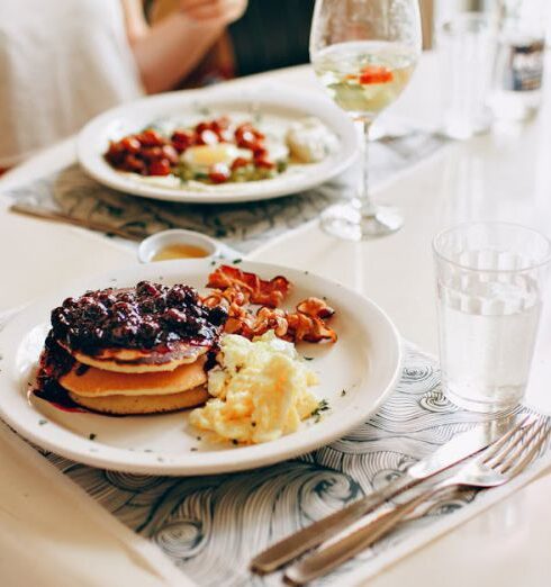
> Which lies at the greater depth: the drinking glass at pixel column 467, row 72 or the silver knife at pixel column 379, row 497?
Of the drinking glass at pixel column 467, row 72 and the silver knife at pixel column 379, row 497, the one farther from the camera is the drinking glass.
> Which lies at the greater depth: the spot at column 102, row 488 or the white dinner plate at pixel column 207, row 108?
Of the spot at column 102, row 488 and the white dinner plate at pixel column 207, row 108, the one farther from the camera is the white dinner plate at pixel column 207, row 108.
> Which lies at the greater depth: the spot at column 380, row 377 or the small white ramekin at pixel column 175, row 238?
Of the spot at column 380, row 377 and the small white ramekin at pixel column 175, row 238, the one farther from the camera is the small white ramekin at pixel column 175, row 238.
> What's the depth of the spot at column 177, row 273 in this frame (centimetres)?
The estimated depth of the spot at column 177, row 273 from the camera is 99.4 centimetres.
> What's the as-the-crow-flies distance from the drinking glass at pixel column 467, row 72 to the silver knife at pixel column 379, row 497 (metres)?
The distance of the drinking glass at pixel column 467, row 72 from the silver knife at pixel column 379, row 497 is about 0.613 metres.
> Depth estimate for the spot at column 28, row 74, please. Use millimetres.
Relative to the camera, the spot at column 28, row 74 sits at a depth of 1716 millimetres.
